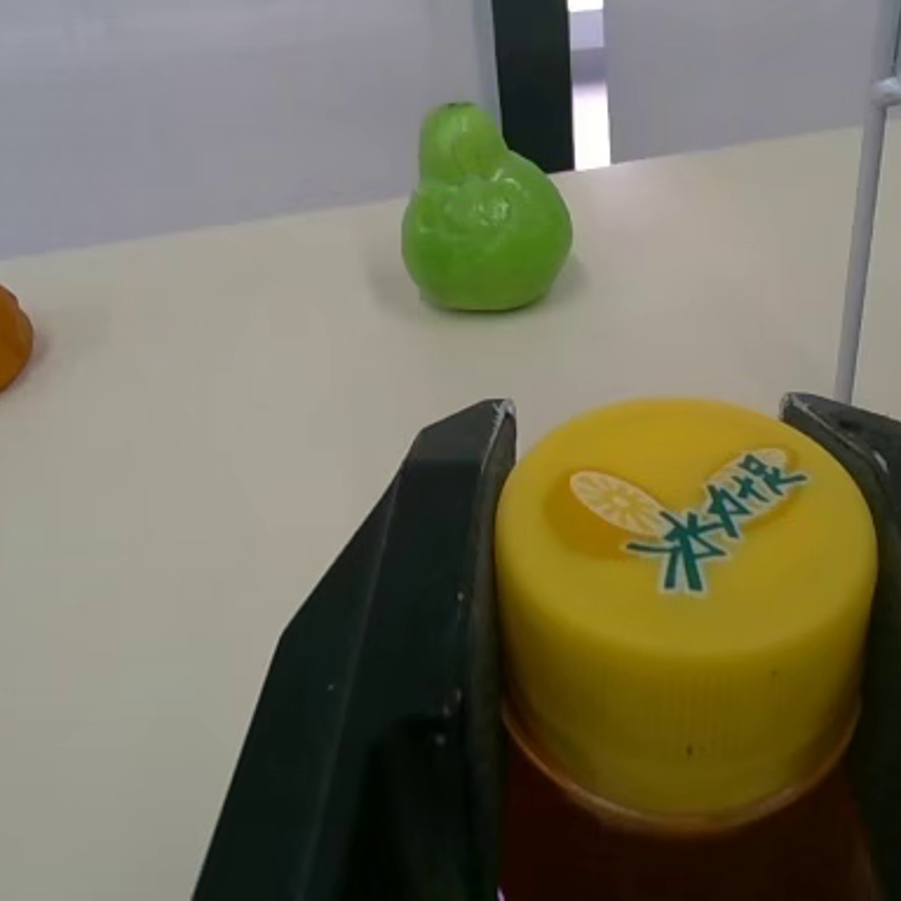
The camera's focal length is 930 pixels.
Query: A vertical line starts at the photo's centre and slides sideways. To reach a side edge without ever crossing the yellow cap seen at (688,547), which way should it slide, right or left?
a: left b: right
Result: a: left
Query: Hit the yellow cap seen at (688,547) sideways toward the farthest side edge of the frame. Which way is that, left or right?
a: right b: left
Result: b: left
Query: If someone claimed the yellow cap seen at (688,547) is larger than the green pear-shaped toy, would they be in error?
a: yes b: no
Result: a: yes
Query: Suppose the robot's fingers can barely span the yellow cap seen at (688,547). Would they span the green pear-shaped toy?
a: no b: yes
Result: a: no
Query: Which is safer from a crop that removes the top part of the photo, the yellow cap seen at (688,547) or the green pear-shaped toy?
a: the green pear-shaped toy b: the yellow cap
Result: b: the yellow cap
